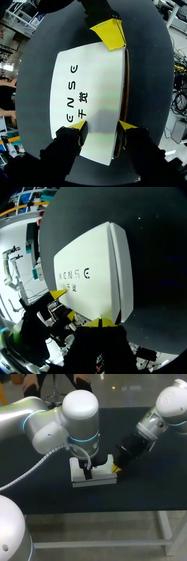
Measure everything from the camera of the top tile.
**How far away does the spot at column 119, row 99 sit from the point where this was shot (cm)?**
9.0

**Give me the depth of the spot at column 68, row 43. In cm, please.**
19.4

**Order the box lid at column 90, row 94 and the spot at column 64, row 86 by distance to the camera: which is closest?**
box lid at column 90, row 94

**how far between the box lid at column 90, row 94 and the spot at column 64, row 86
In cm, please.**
5.2

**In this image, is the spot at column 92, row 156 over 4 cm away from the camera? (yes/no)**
Yes.

